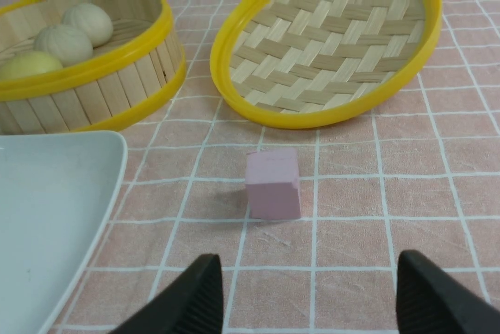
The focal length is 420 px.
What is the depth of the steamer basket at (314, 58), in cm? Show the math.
Real span ≈ 20.4 cm
Edge pixels: (210, 64), (423, 64)
Span in pixels = 423 − 210 = 213 px
Depth = focal length × real span ÷ span in pixels = 420 × 20.4 ÷ 213 = 40.2 cm
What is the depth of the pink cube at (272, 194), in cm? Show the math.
Real span ≈ 4.7 cm
Edge pixels: (270, 151), (274, 220)
Span in pixels = √((274 − 270)² + (220 − 151)²) = 69 px
Depth = focal length × real span ÷ span in pixels = 420 × 4.7 ÷ 69 = 28.6 cm
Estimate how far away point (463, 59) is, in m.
0.42
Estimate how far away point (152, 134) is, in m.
0.38
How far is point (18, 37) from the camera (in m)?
0.48
